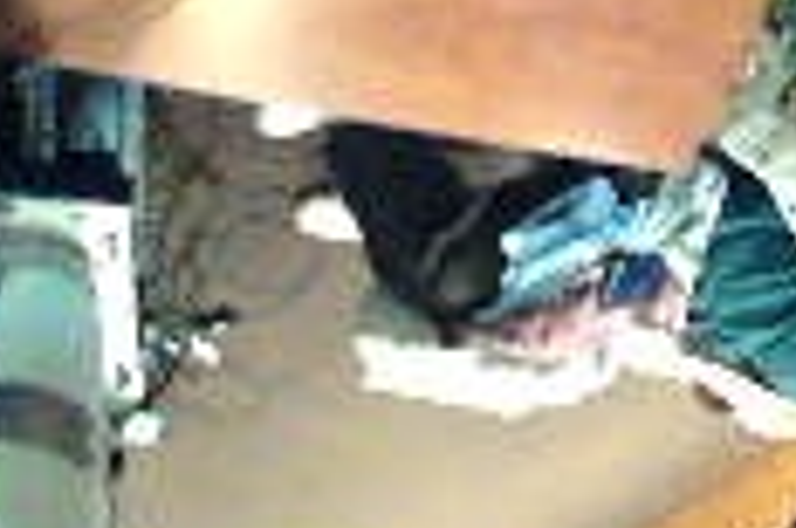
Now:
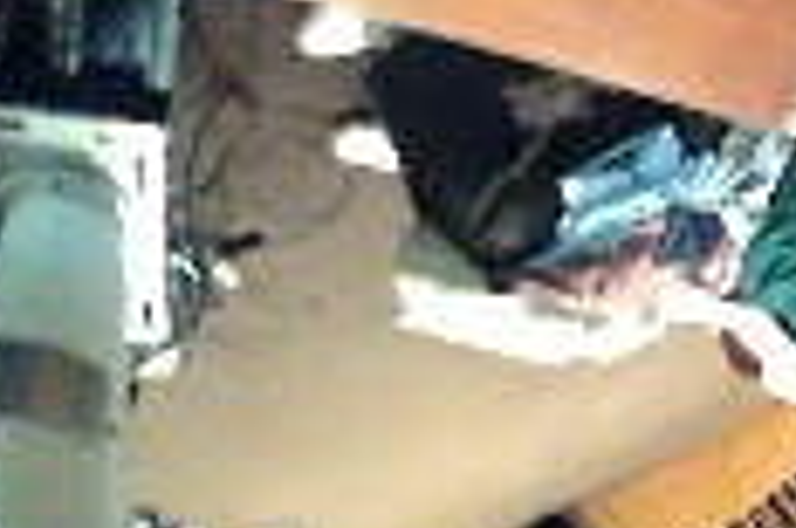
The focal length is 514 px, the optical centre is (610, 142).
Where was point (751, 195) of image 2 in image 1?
[690, 235]
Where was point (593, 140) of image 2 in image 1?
[535, 196]
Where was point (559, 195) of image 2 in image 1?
[500, 250]
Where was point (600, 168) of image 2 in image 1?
[538, 222]
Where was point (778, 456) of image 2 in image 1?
[785, 495]
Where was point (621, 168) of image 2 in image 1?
[558, 220]
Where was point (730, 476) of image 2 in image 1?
[738, 521]
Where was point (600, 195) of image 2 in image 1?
[540, 247]
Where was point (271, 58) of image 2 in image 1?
[233, 140]
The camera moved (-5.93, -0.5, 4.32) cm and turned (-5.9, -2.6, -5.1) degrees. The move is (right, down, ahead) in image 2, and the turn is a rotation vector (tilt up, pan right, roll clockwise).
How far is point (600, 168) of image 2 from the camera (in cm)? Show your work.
Match in image 1: (538, 222)
Lens distortion: small
Without the rotation = (538, 222) rotated by (5.9, 2.6, 5.1) degrees = (558, 163)
Disparity in x = 558 - 600 = -42 px
Pixels from centre = 558 - 610 = -52 px
Depth = (focal length * move right - pixels from centre * move ahead) / disparity = (514 * (-5.93) - (-52) * 4.32) / (-42) = (-3048.02 - (-224.64)) / (-42) = -2823.38 / (-42) = 67.2 cm
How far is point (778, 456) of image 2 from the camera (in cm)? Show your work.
Match in image 1: (785, 495)
Lens distortion: too large to triangulate
Depth by eye ≈ 480.1 cm
